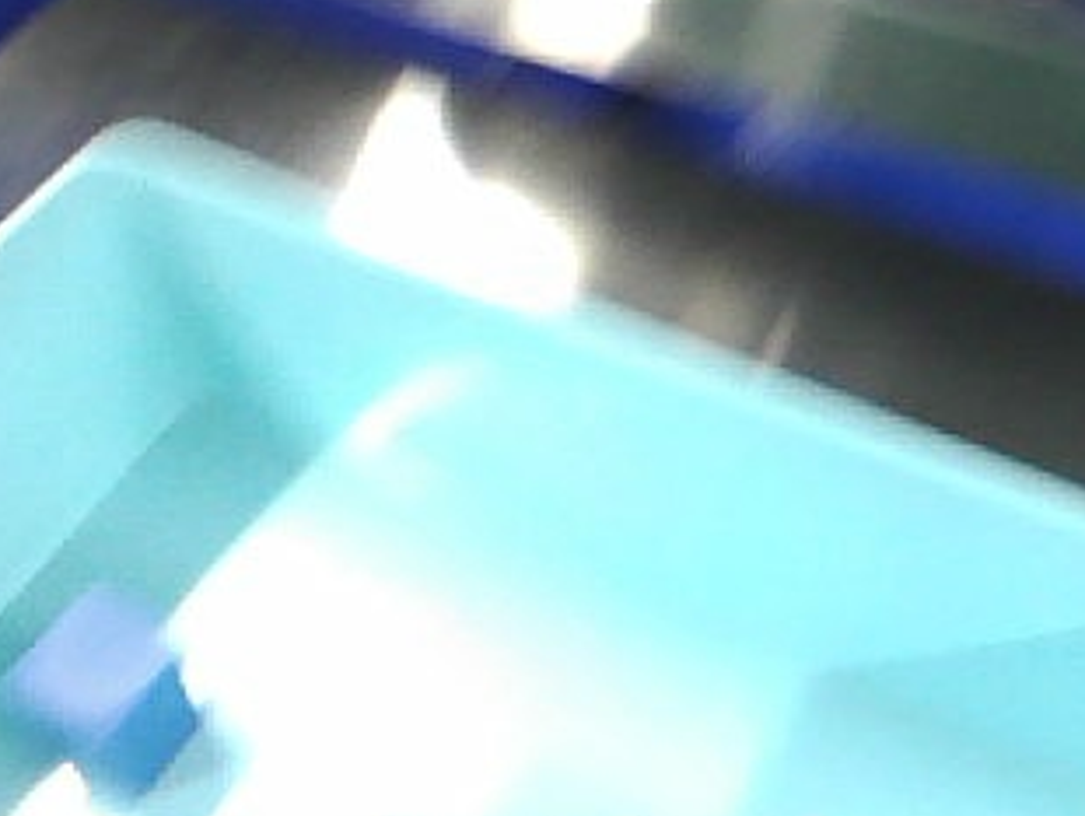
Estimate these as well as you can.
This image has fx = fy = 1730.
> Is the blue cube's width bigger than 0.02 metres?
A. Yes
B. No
A. Yes
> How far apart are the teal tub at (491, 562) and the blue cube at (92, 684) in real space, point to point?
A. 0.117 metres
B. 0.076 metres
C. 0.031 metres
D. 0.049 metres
A. 0.117 metres
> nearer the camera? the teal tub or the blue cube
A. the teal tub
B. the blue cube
B. the blue cube
